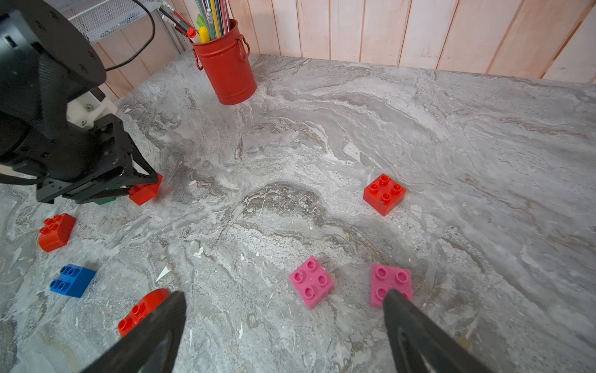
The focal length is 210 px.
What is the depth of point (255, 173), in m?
0.328
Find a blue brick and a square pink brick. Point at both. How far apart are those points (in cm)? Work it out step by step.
Blue brick: at (75, 277), depth ≈ 27.0 cm
Square pink brick: at (311, 280), depth ≈ 20.4 cm
Difference across the image ≈ 30.0 cm
Depth difference = 27.0 - 20.4 = 6.6 cm
Distance = √(difference across the image² + depth difference²) = √(30.0² + 6.6²) = 30.7 cm
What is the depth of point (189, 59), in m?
0.681
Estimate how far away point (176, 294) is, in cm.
8.9
